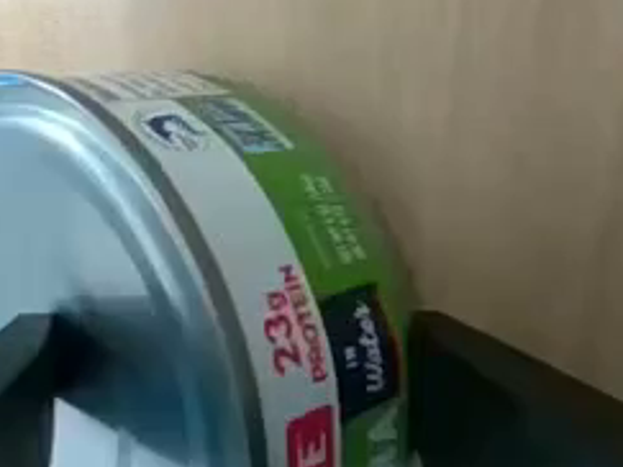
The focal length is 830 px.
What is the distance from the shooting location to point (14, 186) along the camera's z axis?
10.3 cm

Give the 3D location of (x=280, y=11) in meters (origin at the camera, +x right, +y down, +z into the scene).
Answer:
(-0.005, -0.031, 0.115)

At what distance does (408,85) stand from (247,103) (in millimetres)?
21

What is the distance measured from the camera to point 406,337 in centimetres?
10.9

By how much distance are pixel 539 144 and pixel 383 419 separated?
3.7 centimetres

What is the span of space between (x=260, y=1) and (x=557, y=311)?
56 mm

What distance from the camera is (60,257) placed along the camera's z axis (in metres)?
0.100

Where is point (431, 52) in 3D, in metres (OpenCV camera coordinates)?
(0.014, -0.022, 0.106)

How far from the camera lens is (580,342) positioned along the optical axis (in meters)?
0.103

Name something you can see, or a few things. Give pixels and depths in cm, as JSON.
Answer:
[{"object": "green-labelled tin", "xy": [188, 357], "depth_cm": 9.0}]

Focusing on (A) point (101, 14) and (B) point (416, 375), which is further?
(A) point (101, 14)

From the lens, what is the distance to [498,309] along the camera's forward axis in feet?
0.354

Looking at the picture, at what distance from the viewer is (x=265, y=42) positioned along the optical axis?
11.8 cm

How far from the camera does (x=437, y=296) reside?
0.112m

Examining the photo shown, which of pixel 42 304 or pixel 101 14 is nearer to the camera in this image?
pixel 42 304

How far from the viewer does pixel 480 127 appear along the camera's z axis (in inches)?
4.10

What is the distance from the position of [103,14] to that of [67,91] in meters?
0.043

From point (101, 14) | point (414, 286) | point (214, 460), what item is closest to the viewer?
point (214, 460)
